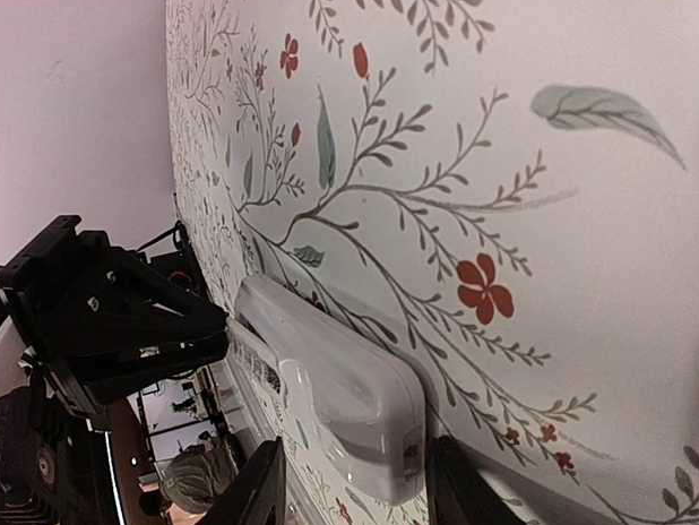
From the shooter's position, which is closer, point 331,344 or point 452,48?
point 452,48

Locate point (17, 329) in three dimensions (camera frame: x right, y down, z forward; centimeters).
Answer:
(-15.8, 3.3, 13.4)

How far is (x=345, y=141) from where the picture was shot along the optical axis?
0.104 metres

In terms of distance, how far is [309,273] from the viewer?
0.487ft

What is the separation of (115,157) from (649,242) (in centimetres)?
76.2

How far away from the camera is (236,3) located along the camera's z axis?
0.541 ft

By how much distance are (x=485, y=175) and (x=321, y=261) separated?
0.080 m

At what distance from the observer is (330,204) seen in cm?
12.0

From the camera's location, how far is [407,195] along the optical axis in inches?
3.35

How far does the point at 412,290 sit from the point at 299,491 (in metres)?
0.270

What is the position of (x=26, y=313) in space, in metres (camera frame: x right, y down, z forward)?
(-0.148, 0.024, 0.133)

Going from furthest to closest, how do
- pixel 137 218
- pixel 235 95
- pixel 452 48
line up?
pixel 137 218, pixel 235 95, pixel 452 48

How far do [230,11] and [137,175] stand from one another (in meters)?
0.581

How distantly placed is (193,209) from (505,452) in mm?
448

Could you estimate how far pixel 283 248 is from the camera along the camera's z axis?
0.170 m

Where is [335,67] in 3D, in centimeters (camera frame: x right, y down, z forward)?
(-0.4, -5.5, 9.9)

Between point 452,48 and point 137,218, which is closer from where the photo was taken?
point 452,48

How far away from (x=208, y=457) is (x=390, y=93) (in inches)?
118.27

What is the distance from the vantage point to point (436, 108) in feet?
0.232

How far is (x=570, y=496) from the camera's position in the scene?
0.057 metres

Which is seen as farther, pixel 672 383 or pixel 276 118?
pixel 276 118

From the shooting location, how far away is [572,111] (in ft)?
0.151

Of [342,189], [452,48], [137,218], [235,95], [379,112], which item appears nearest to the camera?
[452,48]
